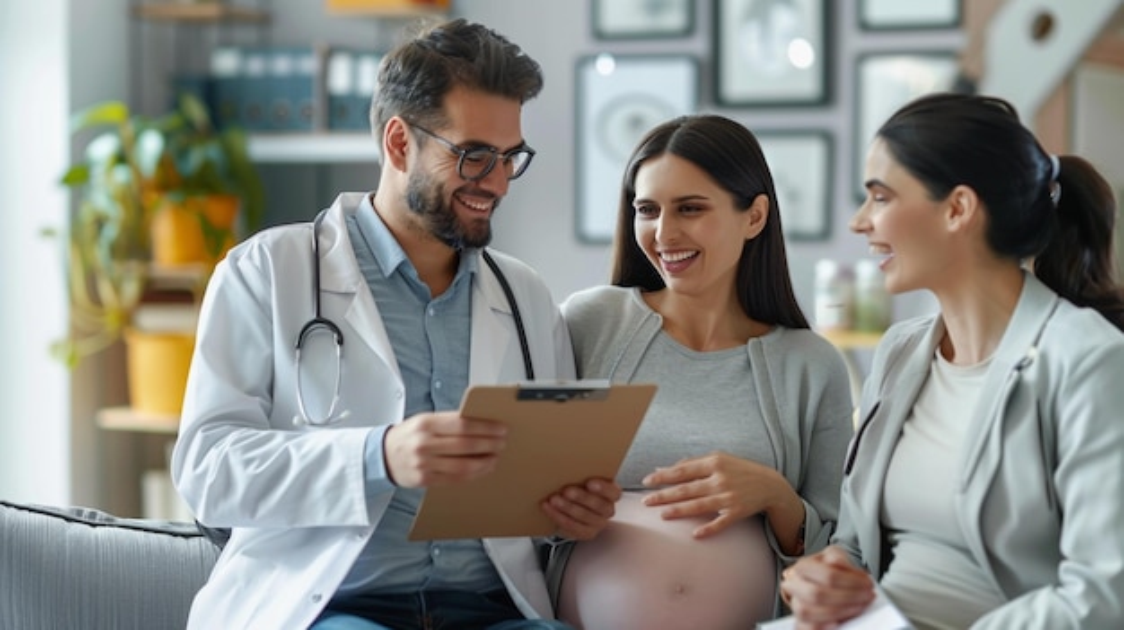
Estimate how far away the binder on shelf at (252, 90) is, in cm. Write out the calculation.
Edge pixels: (254, 49), (254, 130)
Physical span ≈ 26.6 cm
Span in pixels = 130 - 49 = 81 px
Focal length ≈ 1510 px
Distance = focal length · physical span / span in pixels = 1510 · 26.6 / 81 = 495.9 cm
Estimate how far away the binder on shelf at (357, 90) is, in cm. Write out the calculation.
Edge pixels: (353, 49), (345, 131)
Physical span ≈ 26.5 cm
Span in pixels = √((353 - 345)² + (131 - 49)²) = 82 px
Distance = focal length · physical span / span in pixels = 1510 · 26.5 / 82 = 488.0 cm
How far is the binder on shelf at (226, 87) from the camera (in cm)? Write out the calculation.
Edge pixels: (226, 46), (226, 126)
Physical span ≈ 26.2 cm
Span in pixels = 126 - 46 = 80 px
Distance = focal length · physical span / span in pixels = 1510 · 26.2 / 80 = 494.5 cm
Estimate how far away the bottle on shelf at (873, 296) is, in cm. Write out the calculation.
Edge pixels: (871, 260), (874, 332)
Physical span ≈ 21.8 cm
Span in pixels = √((874 - 871)² + (332 - 260)²) = 72 px
Distance = focal length · physical span / span in pixels = 1510 · 21.8 / 72 = 457.2 cm
